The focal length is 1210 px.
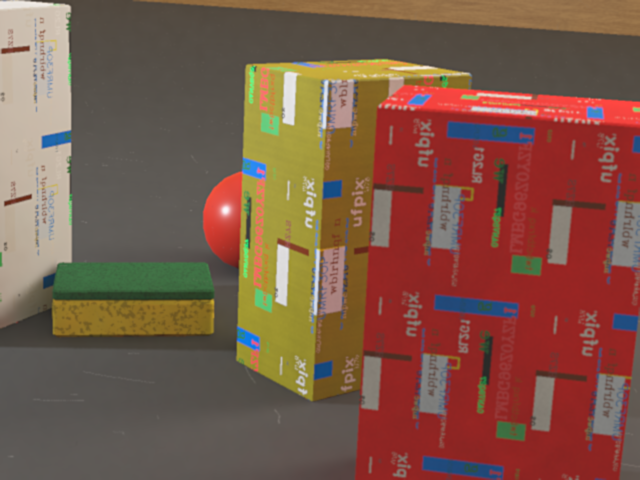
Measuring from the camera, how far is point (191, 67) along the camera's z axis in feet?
6.180

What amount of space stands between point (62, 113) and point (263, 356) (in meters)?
0.189

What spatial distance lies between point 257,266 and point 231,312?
4.39 inches

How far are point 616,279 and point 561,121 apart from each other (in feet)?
0.195

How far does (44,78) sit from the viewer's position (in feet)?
2.176

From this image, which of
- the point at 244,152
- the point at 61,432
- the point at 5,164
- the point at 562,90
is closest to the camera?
the point at 61,432

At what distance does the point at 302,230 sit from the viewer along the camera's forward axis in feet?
1.874

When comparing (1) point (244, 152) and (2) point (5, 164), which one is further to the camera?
(2) point (5, 164)

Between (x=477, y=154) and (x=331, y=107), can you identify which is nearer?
(x=477, y=154)

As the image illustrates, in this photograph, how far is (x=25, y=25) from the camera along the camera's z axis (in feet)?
2.108

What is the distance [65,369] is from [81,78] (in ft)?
3.753

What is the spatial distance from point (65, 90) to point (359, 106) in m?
0.205

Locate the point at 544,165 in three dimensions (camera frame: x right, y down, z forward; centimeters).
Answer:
(7.8, -2.6, 42.2)

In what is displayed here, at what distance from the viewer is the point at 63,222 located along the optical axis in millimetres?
698

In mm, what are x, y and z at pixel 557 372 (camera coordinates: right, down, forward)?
(86, 48, 438)

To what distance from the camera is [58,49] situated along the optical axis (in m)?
0.670

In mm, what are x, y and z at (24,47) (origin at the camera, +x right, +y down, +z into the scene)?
(-158, -103, 644)

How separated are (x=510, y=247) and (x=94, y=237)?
0.487 meters

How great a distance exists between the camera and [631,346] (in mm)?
431

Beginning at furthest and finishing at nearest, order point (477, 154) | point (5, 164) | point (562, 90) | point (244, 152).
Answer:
point (562, 90) → point (5, 164) → point (244, 152) → point (477, 154)

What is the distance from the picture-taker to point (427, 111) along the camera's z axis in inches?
16.76

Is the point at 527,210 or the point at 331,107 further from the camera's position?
the point at 331,107

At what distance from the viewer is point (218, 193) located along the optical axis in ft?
2.547
